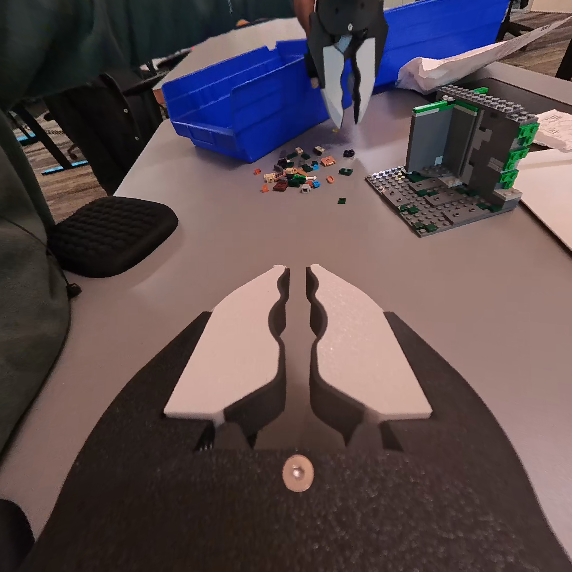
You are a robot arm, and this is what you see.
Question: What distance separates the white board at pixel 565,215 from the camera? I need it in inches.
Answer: 8.7 inches

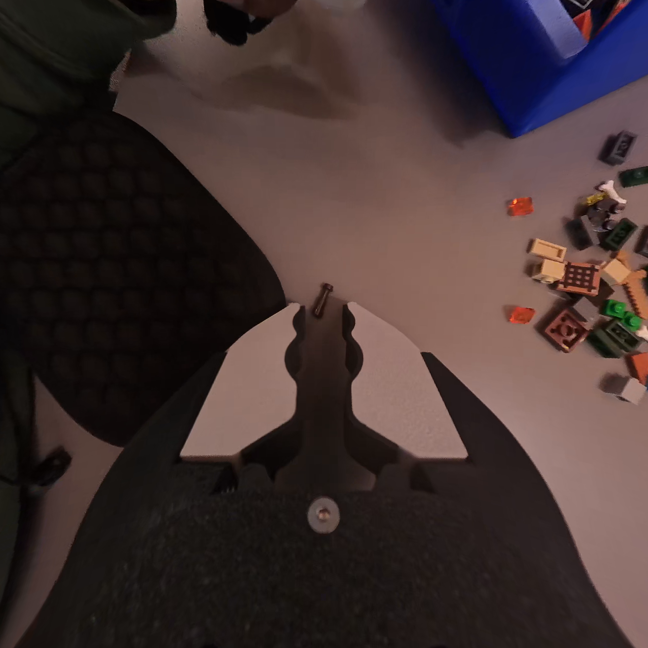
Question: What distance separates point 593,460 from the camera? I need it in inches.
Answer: 5.2 inches

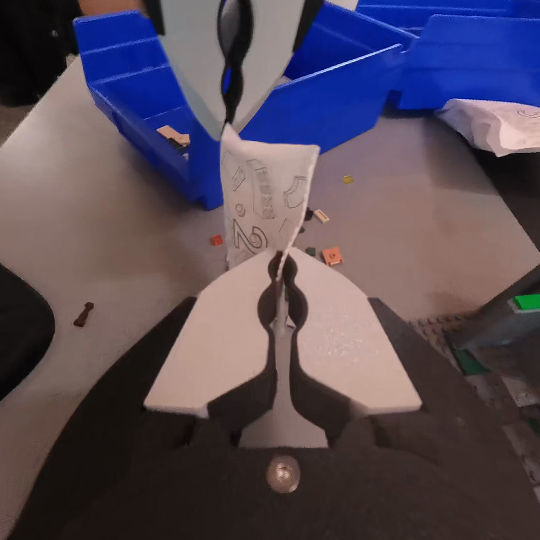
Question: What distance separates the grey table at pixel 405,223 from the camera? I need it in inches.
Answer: 11.4 inches

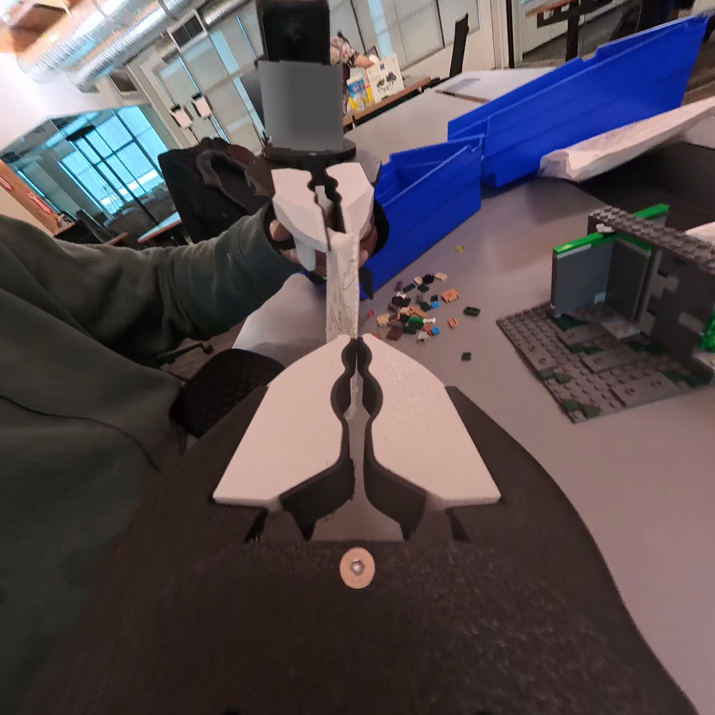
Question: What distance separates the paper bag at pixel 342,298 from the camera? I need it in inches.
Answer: 5.9 inches

